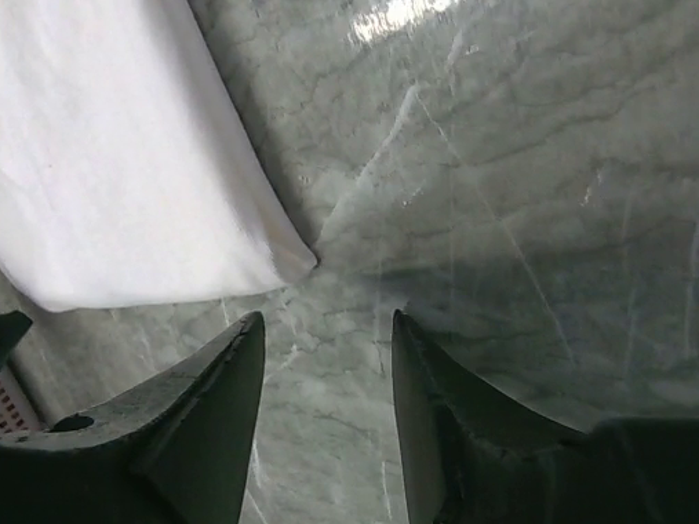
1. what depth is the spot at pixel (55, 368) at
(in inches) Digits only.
17.6
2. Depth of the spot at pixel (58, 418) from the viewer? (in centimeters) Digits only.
53.7
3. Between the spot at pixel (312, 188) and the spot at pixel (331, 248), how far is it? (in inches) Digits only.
0.7
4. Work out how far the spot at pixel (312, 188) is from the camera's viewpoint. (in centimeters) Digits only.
15.0
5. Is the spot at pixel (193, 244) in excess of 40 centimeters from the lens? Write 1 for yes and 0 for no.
0
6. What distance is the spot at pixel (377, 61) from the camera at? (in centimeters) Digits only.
11.9
